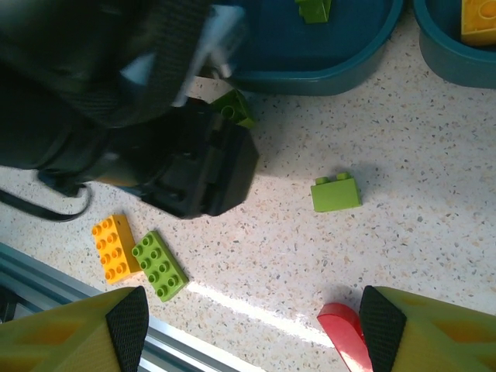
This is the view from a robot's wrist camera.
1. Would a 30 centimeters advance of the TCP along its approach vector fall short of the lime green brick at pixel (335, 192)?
No
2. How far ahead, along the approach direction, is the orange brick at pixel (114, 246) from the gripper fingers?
17.7 centimeters
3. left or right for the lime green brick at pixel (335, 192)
Right
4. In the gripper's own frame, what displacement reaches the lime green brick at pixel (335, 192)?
5.9 centimeters to the right, 2.4 centimeters down and 12.3 centimeters forward
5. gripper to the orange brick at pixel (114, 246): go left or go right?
Left
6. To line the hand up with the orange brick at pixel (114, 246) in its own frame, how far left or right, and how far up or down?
13.8 centimeters to the left and 11.4 centimeters down
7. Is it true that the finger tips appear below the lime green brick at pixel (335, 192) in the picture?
Yes
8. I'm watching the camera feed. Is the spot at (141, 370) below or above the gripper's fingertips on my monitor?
Below
